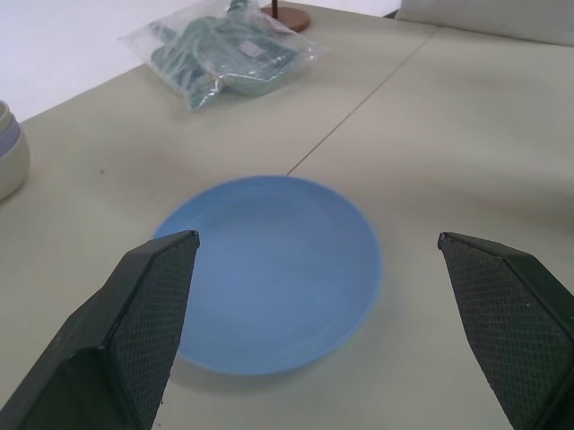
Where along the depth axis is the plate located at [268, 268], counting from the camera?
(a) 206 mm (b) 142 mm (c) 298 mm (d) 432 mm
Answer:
(c) 298 mm
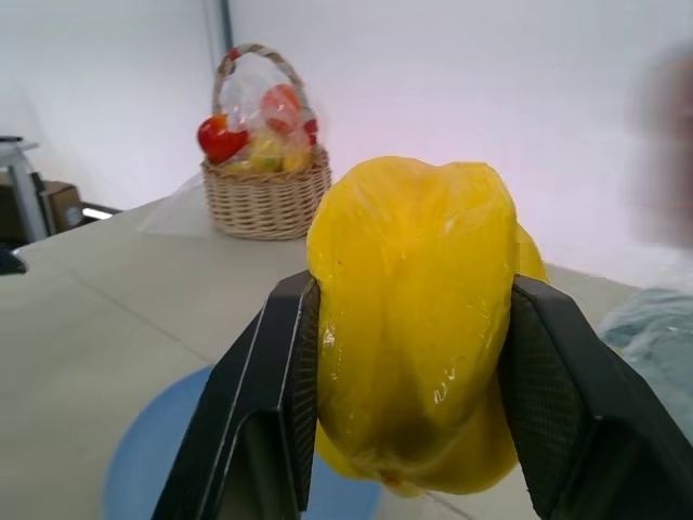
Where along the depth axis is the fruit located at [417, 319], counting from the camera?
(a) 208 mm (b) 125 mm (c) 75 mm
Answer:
(c) 75 mm
